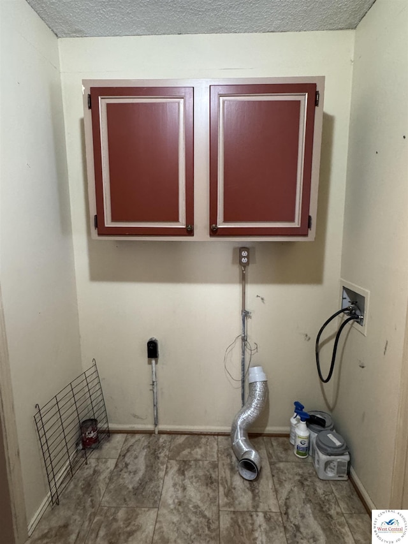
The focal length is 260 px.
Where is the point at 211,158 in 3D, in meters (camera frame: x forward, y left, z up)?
(1.23, -0.04, 0.53)

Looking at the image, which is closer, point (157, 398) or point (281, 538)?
point (281, 538)

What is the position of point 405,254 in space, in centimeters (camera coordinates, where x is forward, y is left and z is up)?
(103, -78, 7)

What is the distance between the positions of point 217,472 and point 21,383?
1102 mm

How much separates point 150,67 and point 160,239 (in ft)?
3.14

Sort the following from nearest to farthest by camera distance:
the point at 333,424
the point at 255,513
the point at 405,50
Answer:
1. the point at 405,50
2. the point at 255,513
3. the point at 333,424

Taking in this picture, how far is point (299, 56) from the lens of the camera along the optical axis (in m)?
1.41

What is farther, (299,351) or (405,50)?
(299,351)

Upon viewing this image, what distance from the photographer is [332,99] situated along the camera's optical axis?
4.70 ft

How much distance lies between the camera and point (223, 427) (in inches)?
68.2

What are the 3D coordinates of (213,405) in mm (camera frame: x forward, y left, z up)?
(1720, -64, -865)

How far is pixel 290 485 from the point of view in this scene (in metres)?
1.38

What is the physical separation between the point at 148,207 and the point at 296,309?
105 centimetres

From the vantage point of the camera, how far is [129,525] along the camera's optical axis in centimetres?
119

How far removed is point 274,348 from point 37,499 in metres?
1.42

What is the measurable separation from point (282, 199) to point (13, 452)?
161 cm

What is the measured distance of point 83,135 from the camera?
4.94 feet

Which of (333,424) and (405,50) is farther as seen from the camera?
(333,424)

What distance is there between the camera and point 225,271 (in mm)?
1594

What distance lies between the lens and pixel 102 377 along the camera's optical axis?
173 centimetres

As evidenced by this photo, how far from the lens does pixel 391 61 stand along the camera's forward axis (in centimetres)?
112

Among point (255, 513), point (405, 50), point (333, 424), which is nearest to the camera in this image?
point (405, 50)

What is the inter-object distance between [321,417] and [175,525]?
967 millimetres
